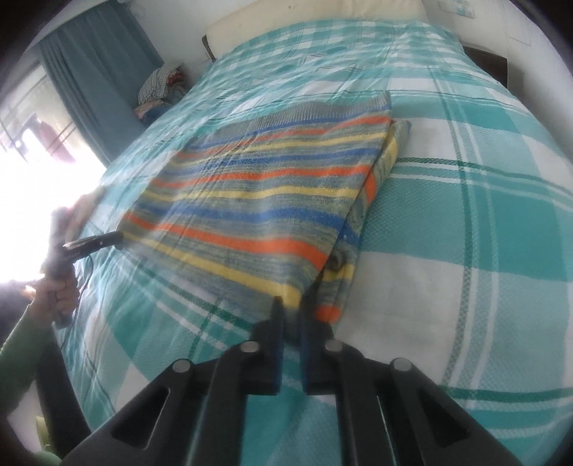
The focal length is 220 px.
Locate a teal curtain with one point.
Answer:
(96, 72)

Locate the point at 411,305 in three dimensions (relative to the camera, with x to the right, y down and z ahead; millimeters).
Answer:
(72, 35, 113)

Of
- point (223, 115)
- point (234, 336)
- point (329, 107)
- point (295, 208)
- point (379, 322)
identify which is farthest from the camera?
point (223, 115)

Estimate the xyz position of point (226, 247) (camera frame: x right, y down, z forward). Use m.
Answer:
(-0.057, 0.001, 0.189)

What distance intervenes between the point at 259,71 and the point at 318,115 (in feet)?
2.78

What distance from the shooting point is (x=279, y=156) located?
232 millimetres

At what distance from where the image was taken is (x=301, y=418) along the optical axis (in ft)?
0.32

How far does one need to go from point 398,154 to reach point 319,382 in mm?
192

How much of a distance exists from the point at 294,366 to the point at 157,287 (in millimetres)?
166

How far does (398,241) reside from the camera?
136 millimetres

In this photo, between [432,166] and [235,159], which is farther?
[235,159]

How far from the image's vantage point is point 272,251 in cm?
16.6

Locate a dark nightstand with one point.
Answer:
[487, 57]

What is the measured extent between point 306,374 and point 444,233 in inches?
4.92

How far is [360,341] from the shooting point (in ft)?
0.38

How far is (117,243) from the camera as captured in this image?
0.909ft

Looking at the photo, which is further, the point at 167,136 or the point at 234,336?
the point at 167,136

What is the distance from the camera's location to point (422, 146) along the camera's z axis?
165 mm

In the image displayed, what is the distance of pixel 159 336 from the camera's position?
0.16 m
